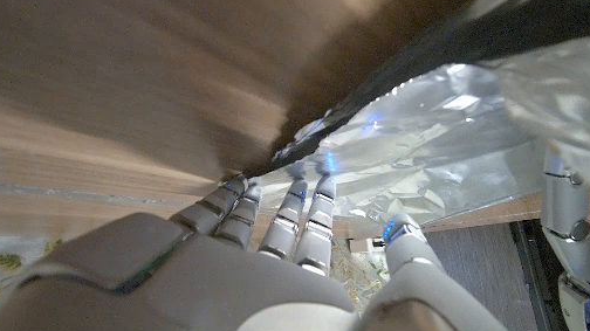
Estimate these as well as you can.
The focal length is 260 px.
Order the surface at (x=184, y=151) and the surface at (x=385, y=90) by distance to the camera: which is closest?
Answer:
the surface at (x=385, y=90)
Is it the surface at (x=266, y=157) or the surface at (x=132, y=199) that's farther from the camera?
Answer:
the surface at (x=132, y=199)
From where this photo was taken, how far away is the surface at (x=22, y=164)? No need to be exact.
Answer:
about 13 centimetres
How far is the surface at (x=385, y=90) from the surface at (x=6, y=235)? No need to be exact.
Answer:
about 42 centimetres
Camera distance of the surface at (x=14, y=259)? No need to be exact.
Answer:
about 32 centimetres
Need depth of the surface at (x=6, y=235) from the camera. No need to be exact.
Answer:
about 28 centimetres
